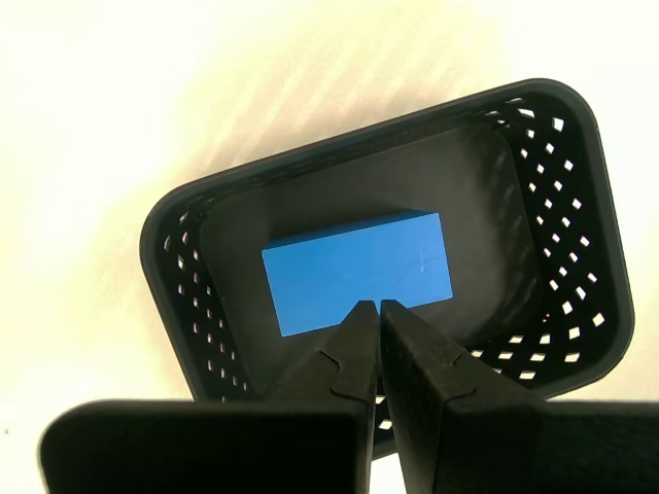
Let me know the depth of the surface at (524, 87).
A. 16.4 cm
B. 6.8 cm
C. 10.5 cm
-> A
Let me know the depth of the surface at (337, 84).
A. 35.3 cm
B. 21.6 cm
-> B
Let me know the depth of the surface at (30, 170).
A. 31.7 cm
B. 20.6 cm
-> B
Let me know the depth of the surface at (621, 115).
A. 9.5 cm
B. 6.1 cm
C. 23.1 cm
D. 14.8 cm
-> C
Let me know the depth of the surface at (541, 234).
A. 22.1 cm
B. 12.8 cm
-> A
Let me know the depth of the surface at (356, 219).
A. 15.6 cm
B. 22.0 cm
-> B
